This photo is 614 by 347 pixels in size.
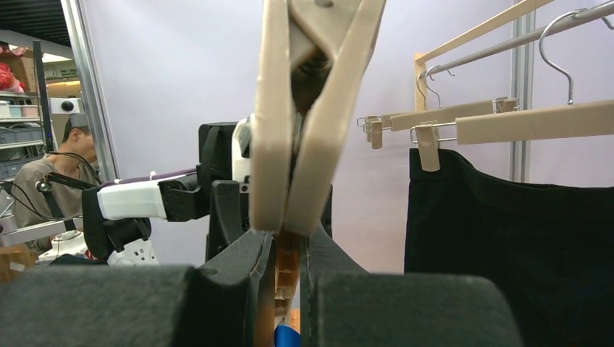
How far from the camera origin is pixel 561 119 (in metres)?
0.272

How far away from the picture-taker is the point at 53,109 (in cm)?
69.2

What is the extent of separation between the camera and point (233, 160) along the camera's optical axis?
33.9 cm

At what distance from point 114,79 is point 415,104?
2.381 ft

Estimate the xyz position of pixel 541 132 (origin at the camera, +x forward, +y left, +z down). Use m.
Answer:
(0.286, -0.221, -0.036)

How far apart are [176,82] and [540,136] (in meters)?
0.712

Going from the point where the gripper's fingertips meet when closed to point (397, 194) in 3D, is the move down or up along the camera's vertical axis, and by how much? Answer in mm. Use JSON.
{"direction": "down", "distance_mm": 38}

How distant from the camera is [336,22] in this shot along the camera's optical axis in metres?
0.081

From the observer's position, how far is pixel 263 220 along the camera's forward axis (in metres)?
0.077

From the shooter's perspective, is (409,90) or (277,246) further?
(409,90)

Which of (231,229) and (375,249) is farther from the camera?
(375,249)

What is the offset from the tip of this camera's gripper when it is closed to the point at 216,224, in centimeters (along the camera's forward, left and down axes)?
(11.7, 6.9, 2.6)

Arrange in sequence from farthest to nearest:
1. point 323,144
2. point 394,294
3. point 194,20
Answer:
point 194,20, point 323,144, point 394,294

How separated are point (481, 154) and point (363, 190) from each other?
1.036 feet

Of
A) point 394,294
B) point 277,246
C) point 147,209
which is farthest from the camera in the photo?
point 147,209

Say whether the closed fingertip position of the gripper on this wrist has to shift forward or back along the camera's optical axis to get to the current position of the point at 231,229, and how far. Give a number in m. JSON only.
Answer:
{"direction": "forward", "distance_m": 0.108}

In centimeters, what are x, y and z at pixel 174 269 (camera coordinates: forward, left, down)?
(3.3, 1.4, 1.0)

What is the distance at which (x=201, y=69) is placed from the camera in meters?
0.729

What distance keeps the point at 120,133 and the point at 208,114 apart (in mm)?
226

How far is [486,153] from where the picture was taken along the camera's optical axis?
0.790 m

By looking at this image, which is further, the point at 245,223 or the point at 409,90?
the point at 409,90

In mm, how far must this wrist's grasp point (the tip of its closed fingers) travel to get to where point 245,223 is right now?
131

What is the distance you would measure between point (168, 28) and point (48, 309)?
0.818m

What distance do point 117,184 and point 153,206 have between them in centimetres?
10.8

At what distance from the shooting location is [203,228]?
0.813 metres

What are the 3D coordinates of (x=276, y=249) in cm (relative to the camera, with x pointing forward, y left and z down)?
(10.1, 0.9, 2.5)

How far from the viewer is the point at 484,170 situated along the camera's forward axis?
798mm
